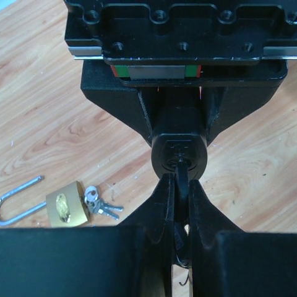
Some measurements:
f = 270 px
Measured point to point, pixel (181, 273) and the key at (180, 172) are 20 cm apart.
Looking through the camera, pixel (181, 273) is about 29 cm away.
The distance from the camera to the key at (180, 172) is 13 cm.
From pixel (71, 105) to pixel (273, 31) it is 38 cm.
